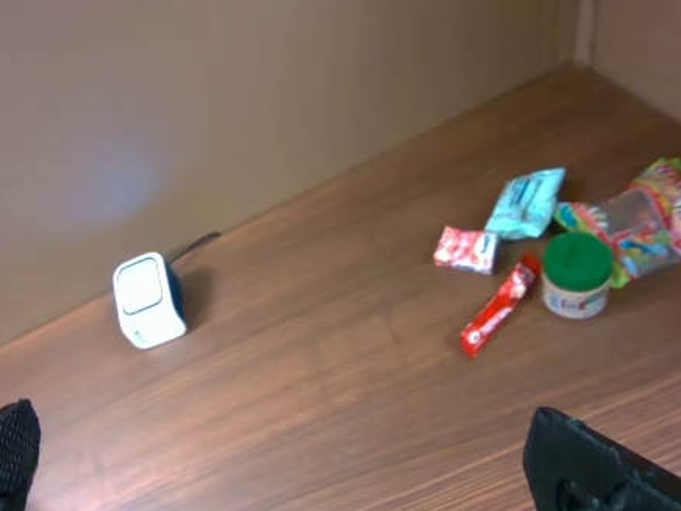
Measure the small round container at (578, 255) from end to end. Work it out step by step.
Real span ≈ 9.6 cm
Opposite edges: (574, 318), (579, 234)
Span in the image = √((579 − 574)² + (318 − 234)²) = 84 px
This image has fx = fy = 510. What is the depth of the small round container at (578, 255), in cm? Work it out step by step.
Distance = focal length × real span / span in the image = 510 × 9.6 / 84 = 58.3 cm
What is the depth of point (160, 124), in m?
0.73
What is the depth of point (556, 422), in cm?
8.5
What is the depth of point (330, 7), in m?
0.69
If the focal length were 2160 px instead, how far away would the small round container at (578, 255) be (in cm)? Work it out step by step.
Distance = focal length × real span / span in the image = 2160 × 9.6 / 84 = 246.9 cm
